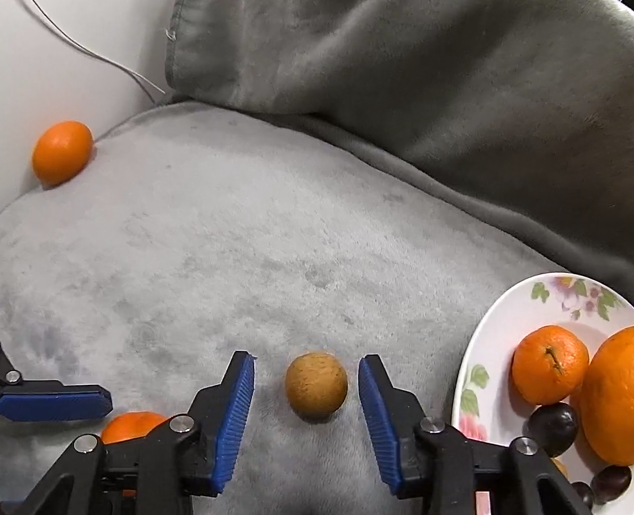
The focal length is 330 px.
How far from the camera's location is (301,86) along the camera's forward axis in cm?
25.4

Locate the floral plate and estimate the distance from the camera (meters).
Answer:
(487, 348), 0.128 meters

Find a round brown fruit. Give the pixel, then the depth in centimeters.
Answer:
(315,383), 12.3 centimeters

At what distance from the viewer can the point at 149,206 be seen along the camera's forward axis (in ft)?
0.75

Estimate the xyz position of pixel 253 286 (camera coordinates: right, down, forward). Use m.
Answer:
(-0.036, 0.016, 0.181)

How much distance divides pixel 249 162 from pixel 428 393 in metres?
0.22

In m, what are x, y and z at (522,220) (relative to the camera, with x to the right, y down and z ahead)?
(0.156, -0.030, 0.214)

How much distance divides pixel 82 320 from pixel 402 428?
0.609ft

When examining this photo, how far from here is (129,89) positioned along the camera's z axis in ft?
1.08

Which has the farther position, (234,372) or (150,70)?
(150,70)

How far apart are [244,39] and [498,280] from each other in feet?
1.01

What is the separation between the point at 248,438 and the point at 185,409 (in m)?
0.03

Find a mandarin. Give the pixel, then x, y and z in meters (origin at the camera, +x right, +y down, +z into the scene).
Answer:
[549,364], at (0.100, 0.043, 0.108)

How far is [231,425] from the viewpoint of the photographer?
78 millimetres

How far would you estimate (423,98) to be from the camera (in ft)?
0.71

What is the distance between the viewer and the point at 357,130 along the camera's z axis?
10.91 inches

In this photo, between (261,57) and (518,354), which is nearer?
(518,354)

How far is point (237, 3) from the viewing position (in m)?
0.25

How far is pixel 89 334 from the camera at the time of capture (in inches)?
6.06

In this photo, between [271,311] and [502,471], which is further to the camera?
[271,311]
